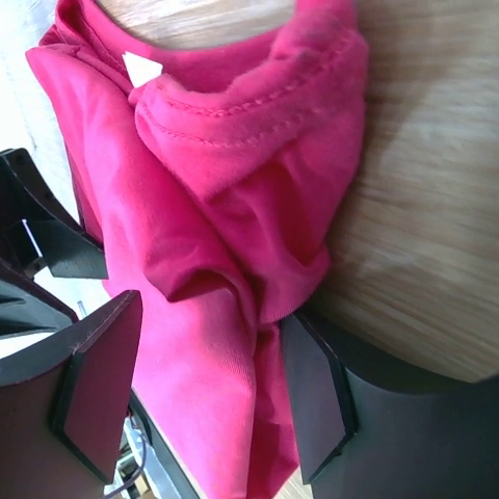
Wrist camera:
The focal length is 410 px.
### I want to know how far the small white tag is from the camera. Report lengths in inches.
5.9 inches

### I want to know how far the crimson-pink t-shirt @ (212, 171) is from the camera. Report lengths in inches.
4.0 inches

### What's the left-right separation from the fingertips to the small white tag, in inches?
Left: 0.9 inches

